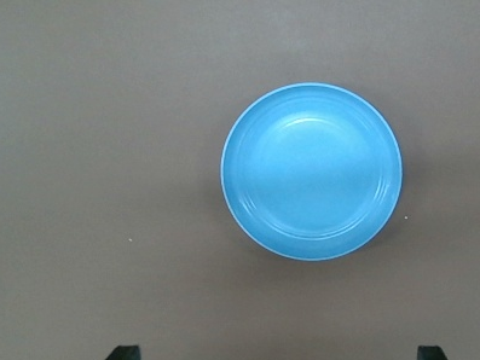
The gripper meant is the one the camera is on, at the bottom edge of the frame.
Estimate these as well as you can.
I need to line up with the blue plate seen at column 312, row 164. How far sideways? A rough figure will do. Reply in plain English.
Best guess: 13 mm right.

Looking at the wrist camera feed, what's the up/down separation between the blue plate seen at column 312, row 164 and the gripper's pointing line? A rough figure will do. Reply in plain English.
It's 46 mm up.

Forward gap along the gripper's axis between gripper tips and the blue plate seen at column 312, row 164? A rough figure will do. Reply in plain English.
Around 372 mm to go.

